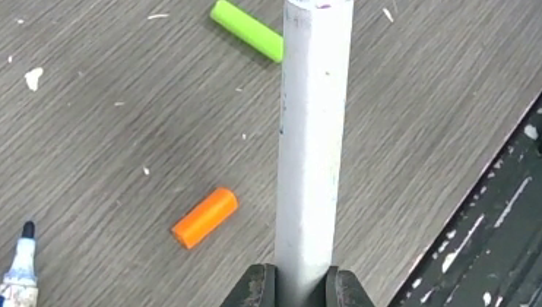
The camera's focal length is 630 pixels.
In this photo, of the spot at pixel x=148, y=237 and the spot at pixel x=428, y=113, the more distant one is the spot at pixel x=428, y=113.
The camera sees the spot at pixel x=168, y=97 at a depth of 30 centimetres.
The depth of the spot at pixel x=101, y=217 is 28 centimetres.
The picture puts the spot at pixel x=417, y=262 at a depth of 31 centimetres.
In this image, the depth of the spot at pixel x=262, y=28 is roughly 31 centimetres.
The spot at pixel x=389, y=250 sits 31 centimetres from the camera.
